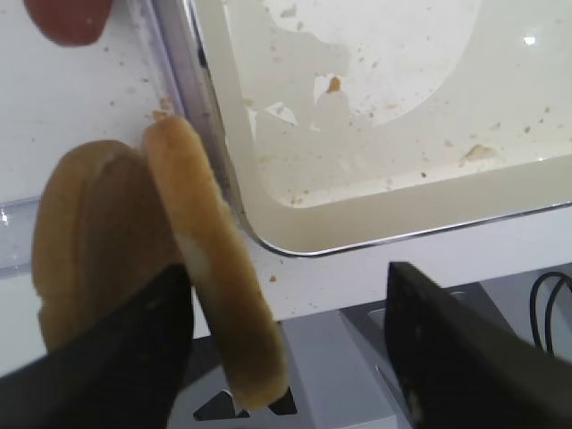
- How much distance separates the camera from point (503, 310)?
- ~413 millimetres.
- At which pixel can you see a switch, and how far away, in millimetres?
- Not in view.
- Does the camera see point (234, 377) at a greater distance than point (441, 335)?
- Yes.
